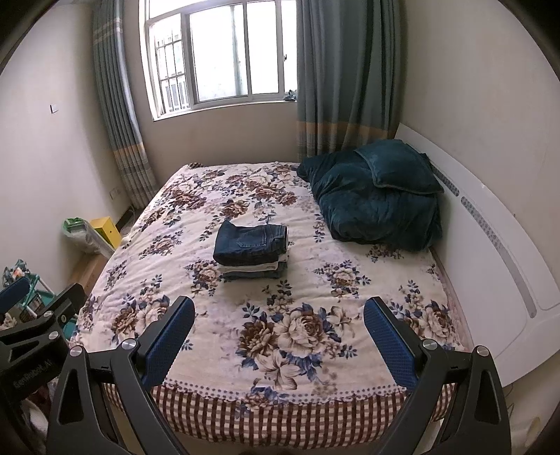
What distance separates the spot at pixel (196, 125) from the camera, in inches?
63.7 in
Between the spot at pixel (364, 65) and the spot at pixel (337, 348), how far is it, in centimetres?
171.7 cm
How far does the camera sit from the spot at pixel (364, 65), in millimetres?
1075 mm
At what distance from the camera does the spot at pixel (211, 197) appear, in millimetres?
1273 mm
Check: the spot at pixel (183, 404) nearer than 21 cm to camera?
No
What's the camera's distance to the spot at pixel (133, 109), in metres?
1.421 m
